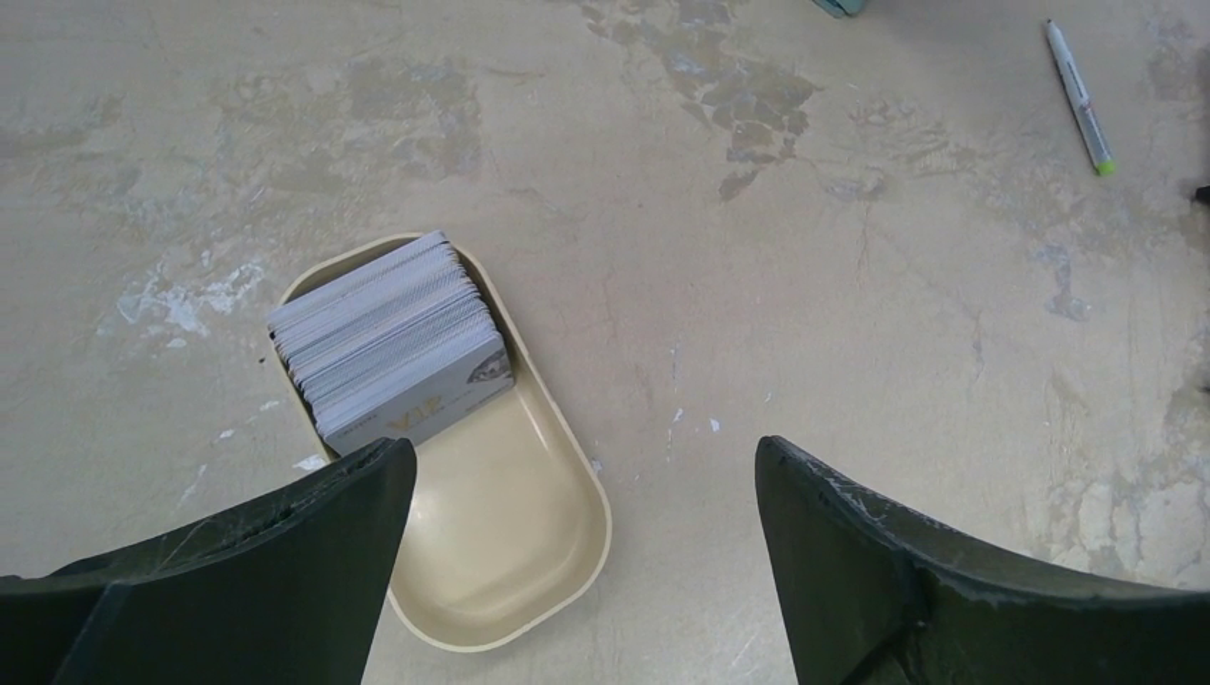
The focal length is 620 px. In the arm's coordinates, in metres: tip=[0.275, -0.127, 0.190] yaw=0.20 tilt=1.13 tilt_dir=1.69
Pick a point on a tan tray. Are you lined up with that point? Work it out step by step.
Tan tray: pixel (510, 520)
Spot straight below the gripper: (534, 493)
Offset right in the picture ≈ -0.012 m
Offset up in the picture ≈ -0.014 m
Picture right, in the arm's axes = (cos(yaw), sin(yaw)) = (cos(0.20), sin(0.20)) = (0.980, 0.199)
Picture up, in the arm's axes = (-sin(yaw), cos(yaw)) = (-0.199, 0.980)
Move = offset right × picture right + offset up × picture up = -0.012 × (0.980, 0.199) + (-0.014) × (-0.199, 0.980) = (-0.009, -0.016) m
Target = tip + move = (0.275, -0.127) + (-0.009, -0.016) = (0.266, -0.143) m
Distance to move = √((-0.009)² + (-0.016)²) = 0.018 m
Lined up (within 0.02 m)? 0.018 < 0.02, so yes
